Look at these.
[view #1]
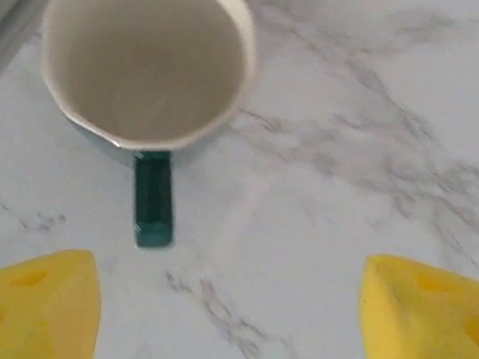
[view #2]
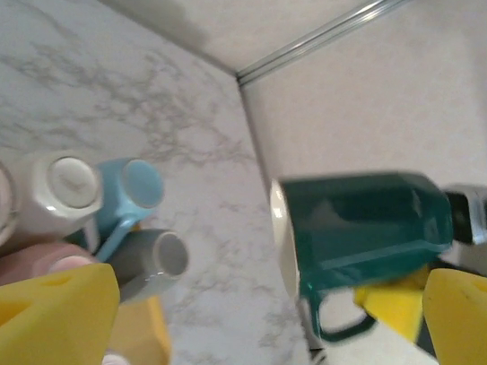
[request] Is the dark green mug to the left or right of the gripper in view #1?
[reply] Left.
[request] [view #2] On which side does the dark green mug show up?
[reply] Right.
